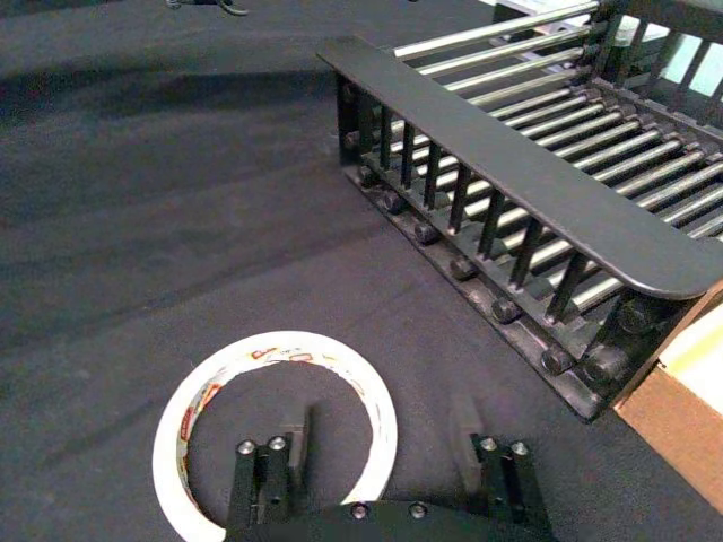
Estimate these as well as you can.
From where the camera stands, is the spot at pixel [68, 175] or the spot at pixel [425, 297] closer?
The spot at pixel [425, 297].

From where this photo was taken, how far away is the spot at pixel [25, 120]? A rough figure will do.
About 0.38 m.

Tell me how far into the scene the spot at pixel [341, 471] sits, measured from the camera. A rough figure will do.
About 0.17 m.

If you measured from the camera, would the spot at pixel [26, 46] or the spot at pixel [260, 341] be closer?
The spot at pixel [260, 341].

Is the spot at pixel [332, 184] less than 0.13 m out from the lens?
Nope.

